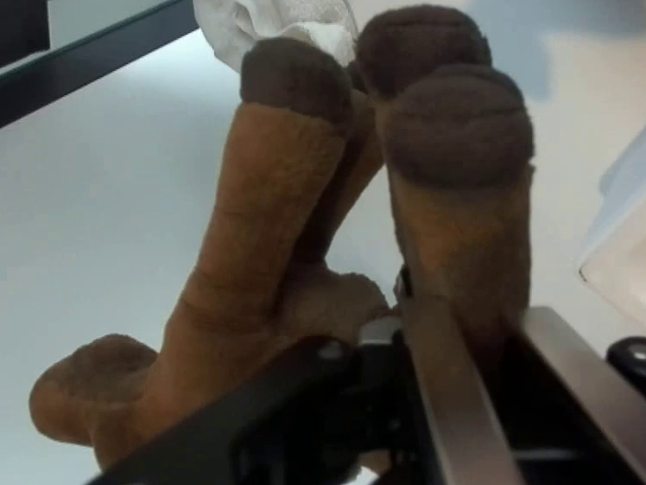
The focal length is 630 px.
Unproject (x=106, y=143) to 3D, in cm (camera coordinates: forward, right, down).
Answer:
(139.4, -47.7, -22.0)

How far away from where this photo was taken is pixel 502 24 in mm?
543

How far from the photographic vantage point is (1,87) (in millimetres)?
1420

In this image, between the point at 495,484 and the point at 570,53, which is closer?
the point at 495,484

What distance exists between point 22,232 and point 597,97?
1.076 meters

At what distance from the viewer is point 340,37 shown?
66.5 centimetres

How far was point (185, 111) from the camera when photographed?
1.513 metres

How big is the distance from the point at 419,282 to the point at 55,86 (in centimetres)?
151.2

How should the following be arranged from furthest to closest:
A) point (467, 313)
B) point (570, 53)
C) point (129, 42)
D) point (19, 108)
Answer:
point (129, 42) → point (19, 108) → point (570, 53) → point (467, 313)

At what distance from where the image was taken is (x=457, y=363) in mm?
109

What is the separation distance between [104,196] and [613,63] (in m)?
1.074

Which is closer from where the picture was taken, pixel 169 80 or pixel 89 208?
pixel 89 208

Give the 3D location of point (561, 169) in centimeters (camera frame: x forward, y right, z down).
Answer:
(56.8, 21.5, -6.6)

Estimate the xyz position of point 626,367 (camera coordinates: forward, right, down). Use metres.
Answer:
(0.120, 0.057, 0.024)

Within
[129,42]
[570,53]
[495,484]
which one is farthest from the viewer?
[129,42]

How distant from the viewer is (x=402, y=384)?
0.108 m

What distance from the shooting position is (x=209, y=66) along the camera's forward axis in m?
1.634

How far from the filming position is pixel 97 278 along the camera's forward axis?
3.961ft

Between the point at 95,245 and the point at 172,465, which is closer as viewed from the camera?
the point at 172,465

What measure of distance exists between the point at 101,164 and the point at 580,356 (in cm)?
135.7

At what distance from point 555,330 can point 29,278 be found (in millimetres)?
1197

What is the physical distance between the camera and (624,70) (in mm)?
472

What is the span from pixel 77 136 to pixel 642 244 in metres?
1.238
